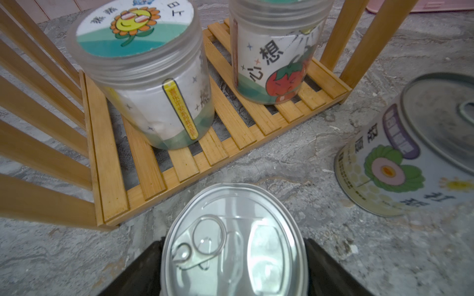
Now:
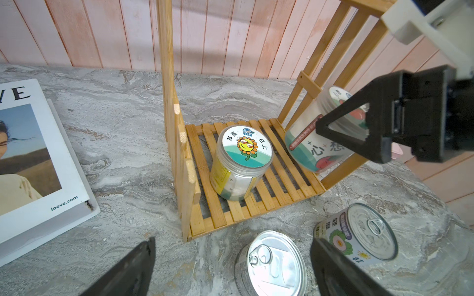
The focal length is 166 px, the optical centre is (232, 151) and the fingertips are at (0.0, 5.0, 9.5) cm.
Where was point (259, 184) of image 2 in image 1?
[224, 110]
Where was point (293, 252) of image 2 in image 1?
[274, 217]
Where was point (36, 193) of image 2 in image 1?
out of view
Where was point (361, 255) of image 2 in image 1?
[450, 187]
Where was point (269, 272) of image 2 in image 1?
[216, 272]
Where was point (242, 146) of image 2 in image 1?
[123, 24]
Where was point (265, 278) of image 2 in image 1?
[205, 289]
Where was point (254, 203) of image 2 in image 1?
[216, 144]
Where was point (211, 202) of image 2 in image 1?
[140, 160]
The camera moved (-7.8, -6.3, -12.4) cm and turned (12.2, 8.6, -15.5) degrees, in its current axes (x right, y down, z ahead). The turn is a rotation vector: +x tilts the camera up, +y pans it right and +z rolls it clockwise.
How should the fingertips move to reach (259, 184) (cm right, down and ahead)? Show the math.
Match in image 1: (224, 110)
Lens distortion: small
Without the rotation = (224, 110) rotated by (-12.2, -8.6, 15.5) degrees = (206, 142)
Parallax in x = 206 - 259 = -53 px
Pixels from centre = 206 - 232 = -26 px
Depth = (focal length × move right - pixels from centre × move ahead) / parallax = (166 × (-7.8) - (-26) × (-12.4)) / (-53) = (-1294.8 - 322.4) / (-53) = -1617.2 / (-53) = 30.5 cm
Right of the camera ≈ 4.9 cm
Down from the camera ≈ 5.7 cm
From the fingertips = (right, down, depth) - fingertips = (4.9, 5.7, 30.5) - (0.0, 5.0, 9.5) = (4.9, 0.7, 21.0) cm
Between the fingers? no
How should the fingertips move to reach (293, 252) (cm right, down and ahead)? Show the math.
Match in image 1: (274, 217)
Lens distortion: small
Without the rotation = (274, 217) rotated by (-12.2, -8.6, 15.5) degrees = (226, 267)
Parallax in x = 226 - 293 = -67 px
Pixels from centre = 226 - 232 = -6 px
Depth = (focal length × move right - pixels from centre × move ahead) / parallax = (166 × (-7.8) - (-6) × (-12.4)) / (-67) = (-1294.8 - 74.4) / (-67) = -1369.2 / (-67) = 20.4 cm
Right of the camera ≈ 7.4 cm
Down from the camera ≈ 11.7 cm
From the fingertips = (right, down, depth) - fingertips = (7.4, 11.7, 20.4) - (0.0, 5.0, 9.5) = (7.4, 6.7, 10.9) cm
Between the fingers? no
